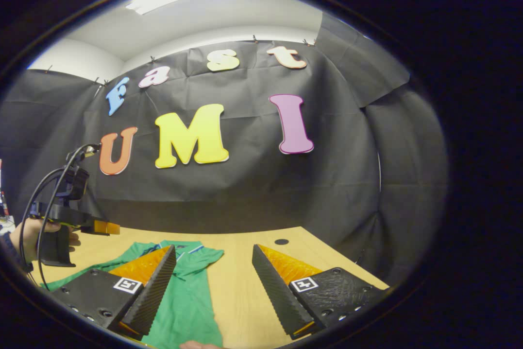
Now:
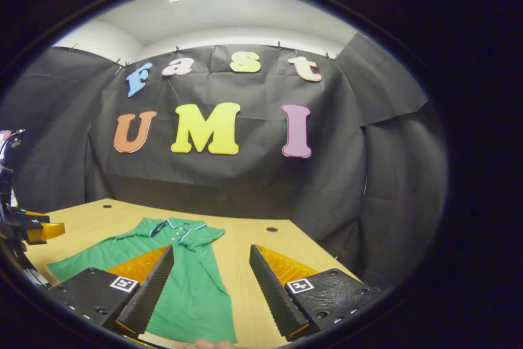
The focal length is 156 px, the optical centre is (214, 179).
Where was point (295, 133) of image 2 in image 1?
[290, 126]
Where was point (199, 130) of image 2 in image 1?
[182, 140]
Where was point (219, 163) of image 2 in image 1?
[209, 173]
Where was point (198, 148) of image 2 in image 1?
[184, 160]
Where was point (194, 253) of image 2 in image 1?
[184, 282]
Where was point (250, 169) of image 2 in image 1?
[245, 176]
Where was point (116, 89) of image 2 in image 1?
[97, 109]
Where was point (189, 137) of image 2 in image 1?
[172, 149]
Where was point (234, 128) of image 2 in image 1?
[220, 131]
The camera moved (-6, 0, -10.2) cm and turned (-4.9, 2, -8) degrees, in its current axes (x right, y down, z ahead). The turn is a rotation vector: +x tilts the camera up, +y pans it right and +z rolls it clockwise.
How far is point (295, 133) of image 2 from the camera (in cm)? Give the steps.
Match in image 1: (290, 126)
Lens distortion: too large to triangulate
Depth by eye ≈ 64.0 cm
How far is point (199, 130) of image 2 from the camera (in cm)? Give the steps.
Match in image 1: (182, 140)
Lens distortion: too large to triangulate
Depth by eye ≈ 76.1 cm
